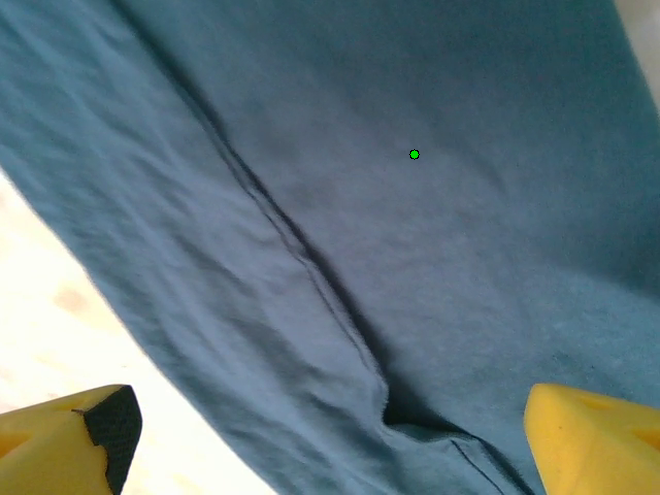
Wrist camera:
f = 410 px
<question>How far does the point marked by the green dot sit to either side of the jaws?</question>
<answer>2.5 centimeters to the right</answer>
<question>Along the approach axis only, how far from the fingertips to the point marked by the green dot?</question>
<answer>about 5.5 centimeters</answer>
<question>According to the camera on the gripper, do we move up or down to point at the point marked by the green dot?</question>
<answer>up</answer>
